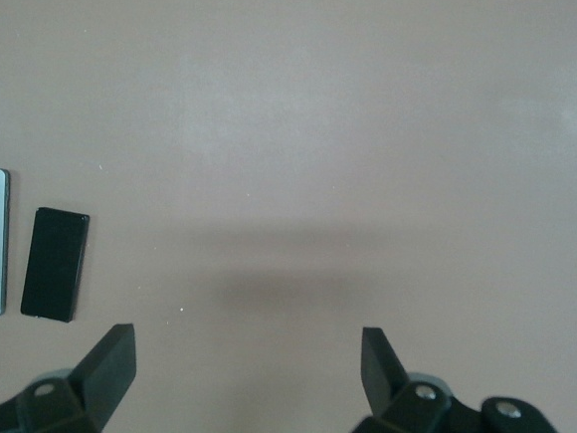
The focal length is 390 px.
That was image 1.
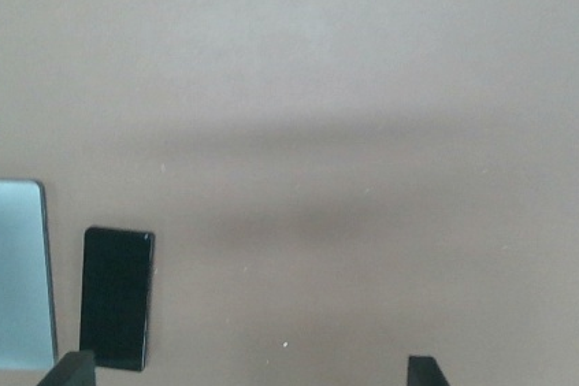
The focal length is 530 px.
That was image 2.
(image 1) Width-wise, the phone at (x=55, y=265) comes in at 7.6 cm.
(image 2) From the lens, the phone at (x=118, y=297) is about 56.6 cm away.
